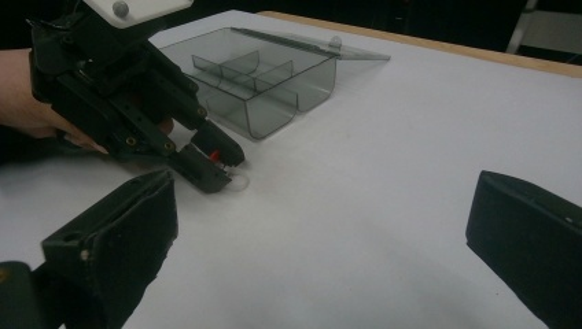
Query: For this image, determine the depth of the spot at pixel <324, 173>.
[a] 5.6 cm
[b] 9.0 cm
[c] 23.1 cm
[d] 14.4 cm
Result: [c]
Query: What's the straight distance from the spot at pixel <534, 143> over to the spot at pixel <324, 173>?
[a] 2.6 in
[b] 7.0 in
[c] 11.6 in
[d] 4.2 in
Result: [b]
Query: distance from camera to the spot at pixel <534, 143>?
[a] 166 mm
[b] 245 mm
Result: [b]
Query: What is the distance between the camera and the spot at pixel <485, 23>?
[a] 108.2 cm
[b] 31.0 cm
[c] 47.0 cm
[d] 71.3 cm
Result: [a]
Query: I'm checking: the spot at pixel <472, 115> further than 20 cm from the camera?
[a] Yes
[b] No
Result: [a]
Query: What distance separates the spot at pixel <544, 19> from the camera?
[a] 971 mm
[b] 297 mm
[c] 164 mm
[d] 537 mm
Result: [a]
